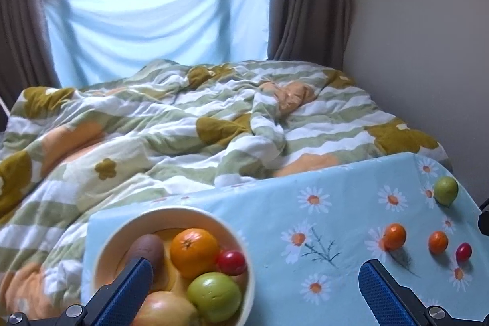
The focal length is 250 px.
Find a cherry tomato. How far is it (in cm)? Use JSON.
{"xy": [232, 262], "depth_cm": 25.4}
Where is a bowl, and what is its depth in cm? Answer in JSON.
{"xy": [243, 304], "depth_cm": 24.0}
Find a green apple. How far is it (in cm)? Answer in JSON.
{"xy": [214, 296], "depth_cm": 21.8}
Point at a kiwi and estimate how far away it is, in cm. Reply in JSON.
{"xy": [147, 250], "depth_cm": 26.1}
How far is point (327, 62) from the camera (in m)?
1.36
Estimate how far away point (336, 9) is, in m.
1.07
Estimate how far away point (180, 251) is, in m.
0.25
